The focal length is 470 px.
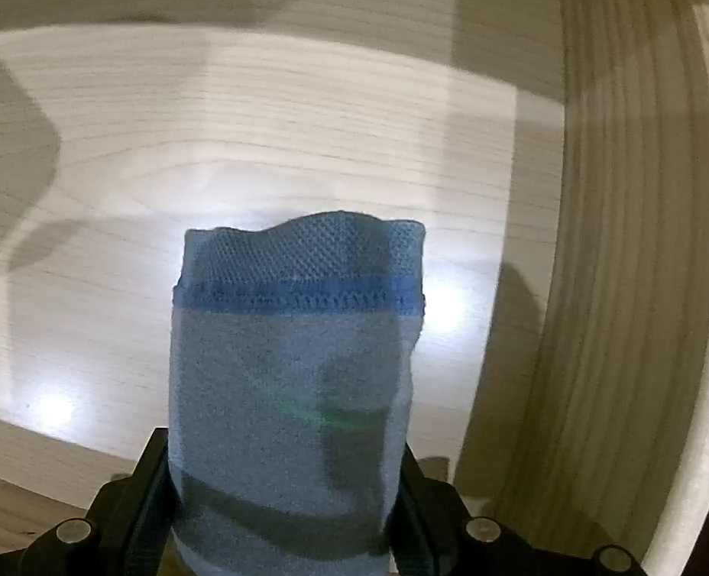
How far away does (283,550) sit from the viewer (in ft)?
0.27

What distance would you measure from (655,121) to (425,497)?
0.335 ft

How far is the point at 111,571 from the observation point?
56mm

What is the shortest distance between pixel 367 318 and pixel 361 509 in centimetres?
3.7

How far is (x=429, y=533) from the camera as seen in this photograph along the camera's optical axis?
7.2cm

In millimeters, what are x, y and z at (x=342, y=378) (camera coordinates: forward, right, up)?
(77, -2, -15)

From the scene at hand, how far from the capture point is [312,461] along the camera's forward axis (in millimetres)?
79

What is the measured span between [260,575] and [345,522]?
23mm

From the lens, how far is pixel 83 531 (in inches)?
2.38

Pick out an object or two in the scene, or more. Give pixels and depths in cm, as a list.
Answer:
- light blue rolled underwear (291, 398): 7.7 cm

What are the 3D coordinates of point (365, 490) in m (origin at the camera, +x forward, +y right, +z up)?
(0.081, 0.003, -0.037)

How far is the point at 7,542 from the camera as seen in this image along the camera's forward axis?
99mm

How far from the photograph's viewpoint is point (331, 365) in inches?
3.00

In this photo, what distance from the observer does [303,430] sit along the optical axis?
78 millimetres
